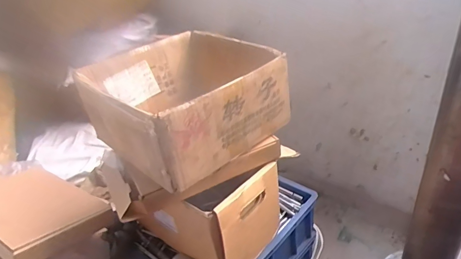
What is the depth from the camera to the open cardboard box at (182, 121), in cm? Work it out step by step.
Edges: (95, 130), (287, 62)
Actual size across the view ≈ 38.7 cm
Apparent size = sqrt((287 - 95)^2 + (130 - 62)^2) = 204 px
Focal length ≈ 350 px
Depth = focal length * actual size / apparent size = 350 * 38.7 / 204 = 66.4 cm
